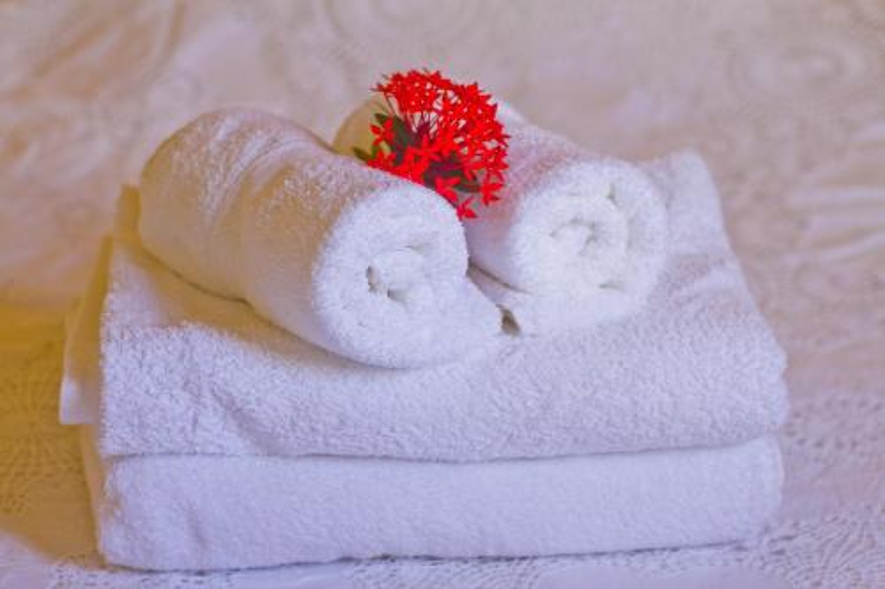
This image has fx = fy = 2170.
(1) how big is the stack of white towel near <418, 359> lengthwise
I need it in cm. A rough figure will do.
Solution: 34 cm.
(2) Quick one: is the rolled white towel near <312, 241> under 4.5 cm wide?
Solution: No.
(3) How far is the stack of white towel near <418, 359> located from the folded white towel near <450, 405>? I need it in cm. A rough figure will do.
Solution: 3 cm.
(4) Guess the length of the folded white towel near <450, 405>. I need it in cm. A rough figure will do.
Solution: 34 cm.
